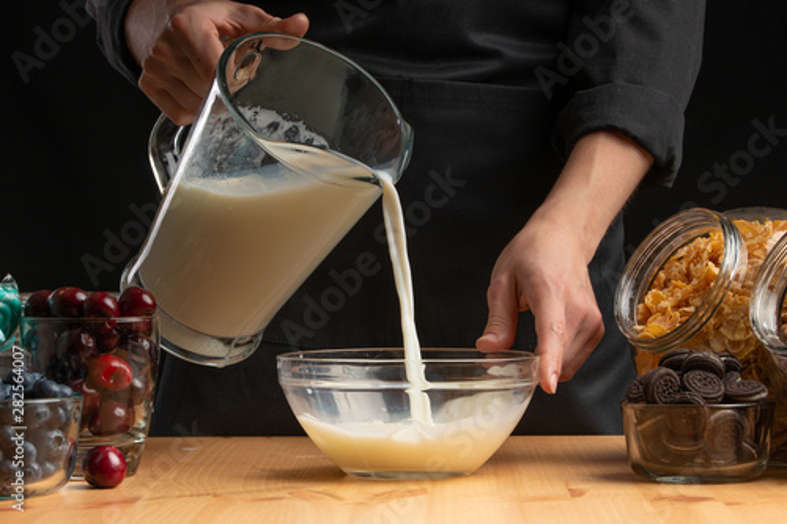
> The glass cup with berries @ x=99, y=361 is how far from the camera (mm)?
977 mm, roughly.
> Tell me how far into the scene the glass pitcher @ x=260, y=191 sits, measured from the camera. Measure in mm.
The camera is 1036 mm from the glass pitcher @ x=260, y=191.
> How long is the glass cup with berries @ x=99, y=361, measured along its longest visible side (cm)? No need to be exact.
12 cm.
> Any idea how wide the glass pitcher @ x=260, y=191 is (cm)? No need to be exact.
Best guess: 15 cm.
